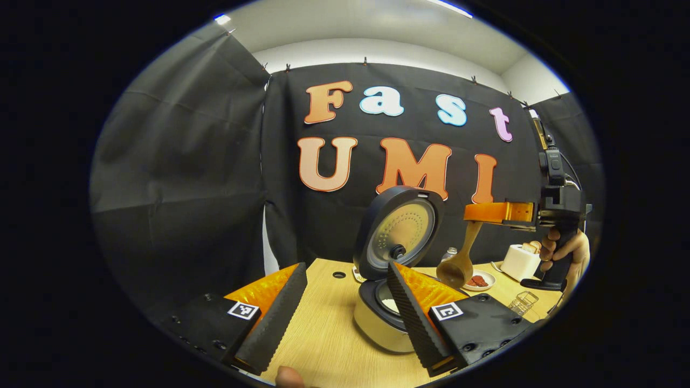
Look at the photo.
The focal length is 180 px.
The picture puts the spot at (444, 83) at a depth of twenty-seven inches.
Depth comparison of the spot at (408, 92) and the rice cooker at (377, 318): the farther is the spot at (408, 92).
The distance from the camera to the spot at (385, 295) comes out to thirteen inches.
